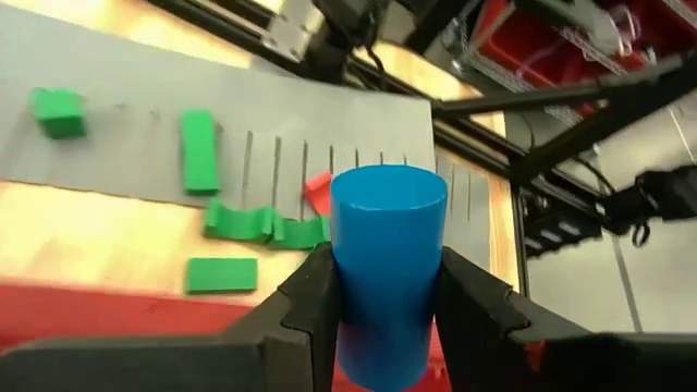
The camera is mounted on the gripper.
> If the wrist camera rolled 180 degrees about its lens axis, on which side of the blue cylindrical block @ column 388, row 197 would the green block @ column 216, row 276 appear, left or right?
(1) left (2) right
2
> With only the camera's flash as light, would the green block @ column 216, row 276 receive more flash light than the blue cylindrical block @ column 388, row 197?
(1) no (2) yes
1
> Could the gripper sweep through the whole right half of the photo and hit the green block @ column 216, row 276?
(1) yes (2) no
2
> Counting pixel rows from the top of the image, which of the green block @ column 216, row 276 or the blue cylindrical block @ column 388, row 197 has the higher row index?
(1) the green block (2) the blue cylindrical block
1
